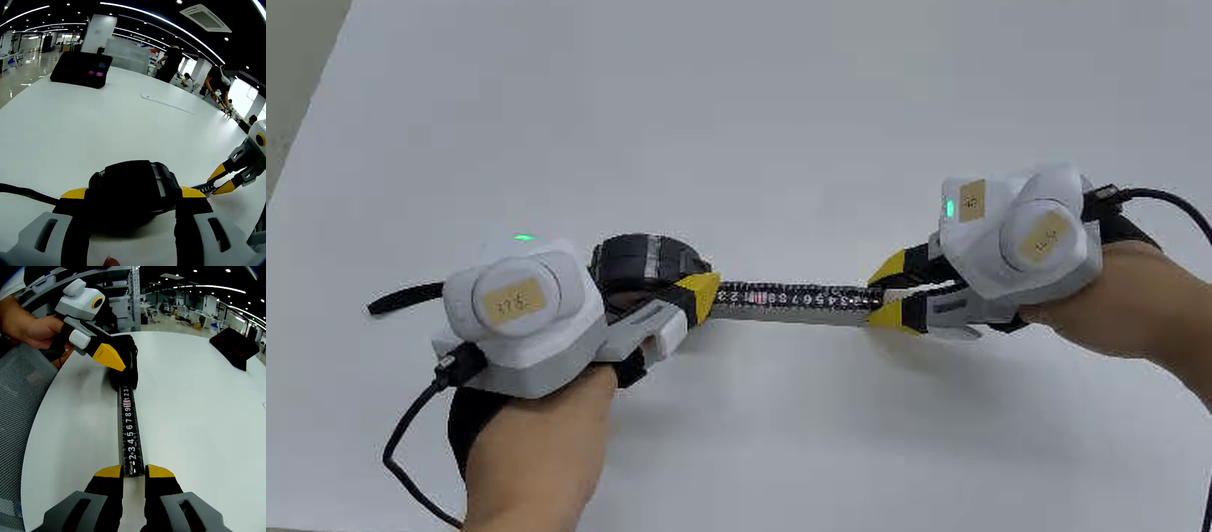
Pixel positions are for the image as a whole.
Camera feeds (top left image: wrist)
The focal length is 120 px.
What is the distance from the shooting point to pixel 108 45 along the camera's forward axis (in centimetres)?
83.7

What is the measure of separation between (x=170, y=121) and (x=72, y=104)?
309 mm

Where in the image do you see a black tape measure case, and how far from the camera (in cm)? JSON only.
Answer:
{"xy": [133, 191], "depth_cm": 7.8}

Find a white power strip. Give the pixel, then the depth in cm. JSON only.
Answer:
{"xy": [164, 102], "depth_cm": 51.8}

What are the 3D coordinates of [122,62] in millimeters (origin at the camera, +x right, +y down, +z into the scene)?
(-101, -662, 966)

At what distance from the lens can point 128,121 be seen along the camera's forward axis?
30.0cm

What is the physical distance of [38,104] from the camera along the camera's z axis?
23.7cm

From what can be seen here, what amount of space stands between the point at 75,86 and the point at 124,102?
0.204 metres

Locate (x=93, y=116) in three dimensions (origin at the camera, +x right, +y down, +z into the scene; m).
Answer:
(-0.093, -0.039, 0.267)

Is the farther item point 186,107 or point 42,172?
point 186,107

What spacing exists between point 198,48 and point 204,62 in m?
0.883

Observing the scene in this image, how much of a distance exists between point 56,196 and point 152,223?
0.437 feet

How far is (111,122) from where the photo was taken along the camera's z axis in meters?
0.273

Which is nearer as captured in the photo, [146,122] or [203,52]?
[146,122]

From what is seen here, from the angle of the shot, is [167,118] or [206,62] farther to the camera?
[206,62]

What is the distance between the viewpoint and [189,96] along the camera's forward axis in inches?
38.37

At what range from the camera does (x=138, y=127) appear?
0.951ft

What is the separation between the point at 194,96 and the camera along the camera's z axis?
108.5 centimetres

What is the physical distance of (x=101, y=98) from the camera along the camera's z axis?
35.4cm
